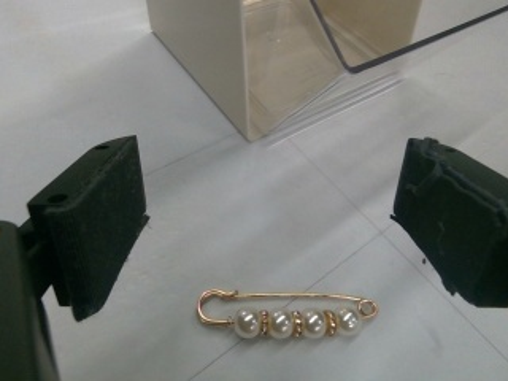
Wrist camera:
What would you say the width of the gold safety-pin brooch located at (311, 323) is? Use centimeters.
1.9 cm.
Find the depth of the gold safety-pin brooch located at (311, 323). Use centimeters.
13.9 cm.
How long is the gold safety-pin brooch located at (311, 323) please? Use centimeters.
7.4 cm.
